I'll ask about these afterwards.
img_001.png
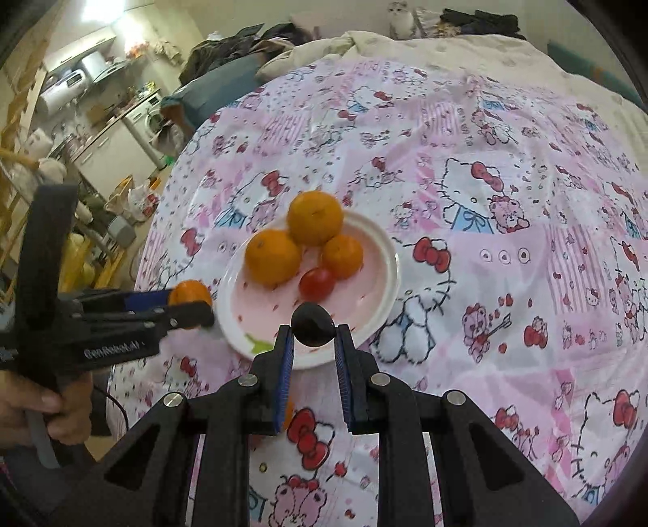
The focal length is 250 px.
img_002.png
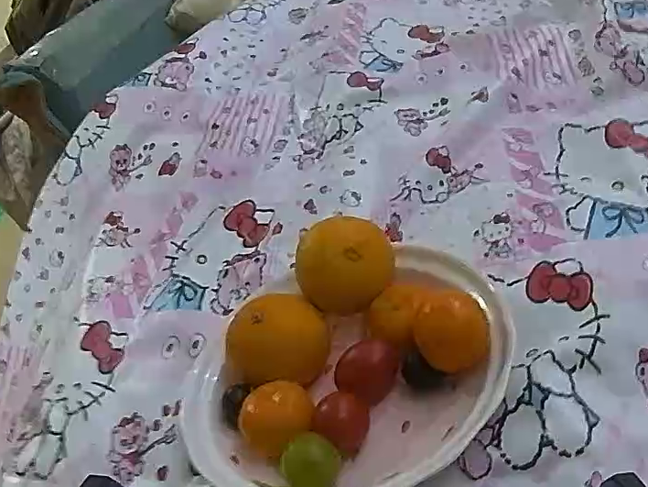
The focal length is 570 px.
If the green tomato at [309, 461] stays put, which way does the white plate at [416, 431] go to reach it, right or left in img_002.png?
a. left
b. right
a.
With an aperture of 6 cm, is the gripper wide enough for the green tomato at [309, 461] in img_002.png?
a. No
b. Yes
b.
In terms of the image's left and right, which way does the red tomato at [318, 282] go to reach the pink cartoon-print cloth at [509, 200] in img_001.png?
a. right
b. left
a.
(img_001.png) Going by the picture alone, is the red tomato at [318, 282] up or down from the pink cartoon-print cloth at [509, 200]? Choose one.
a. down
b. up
a.
